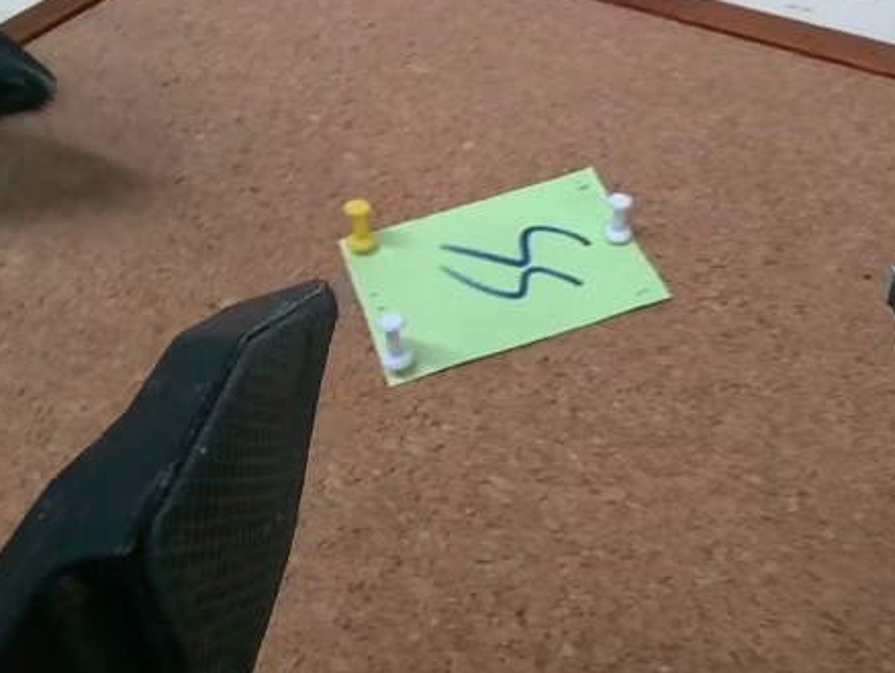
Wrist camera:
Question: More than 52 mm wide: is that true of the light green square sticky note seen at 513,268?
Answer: Yep.

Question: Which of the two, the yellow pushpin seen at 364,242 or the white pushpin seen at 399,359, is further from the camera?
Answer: Looks like the yellow pushpin.

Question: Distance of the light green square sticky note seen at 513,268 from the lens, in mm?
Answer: 214 mm from the camera.

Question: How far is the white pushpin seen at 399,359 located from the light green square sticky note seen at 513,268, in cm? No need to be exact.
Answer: That's roughly 4 cm.

